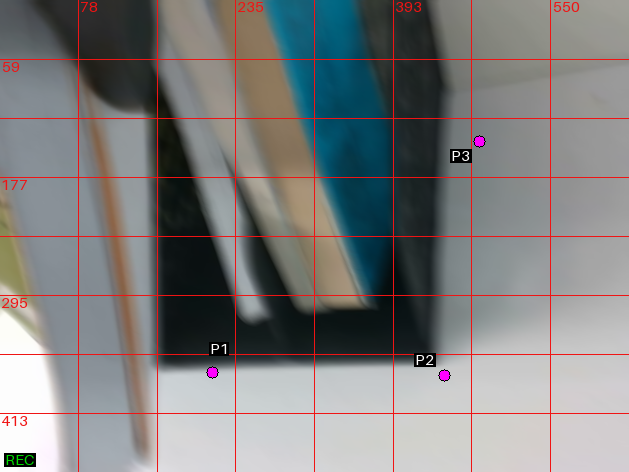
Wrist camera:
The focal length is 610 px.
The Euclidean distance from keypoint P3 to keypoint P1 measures 27.5 cm.
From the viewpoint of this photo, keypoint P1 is 39.1 cm away.
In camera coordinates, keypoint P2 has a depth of 34.2 cm.
